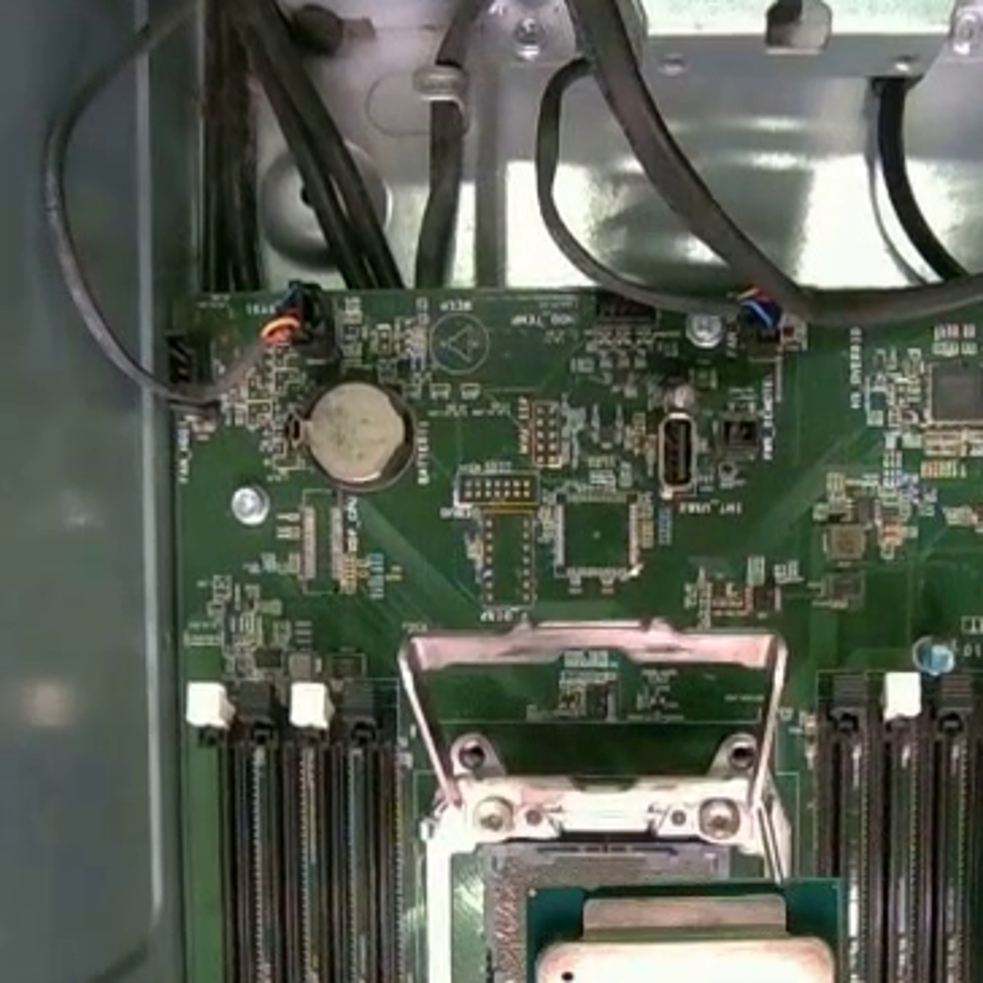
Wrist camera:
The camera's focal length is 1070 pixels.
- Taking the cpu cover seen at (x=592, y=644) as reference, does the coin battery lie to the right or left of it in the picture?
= left
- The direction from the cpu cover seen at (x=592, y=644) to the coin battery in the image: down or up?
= up
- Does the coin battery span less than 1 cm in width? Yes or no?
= No
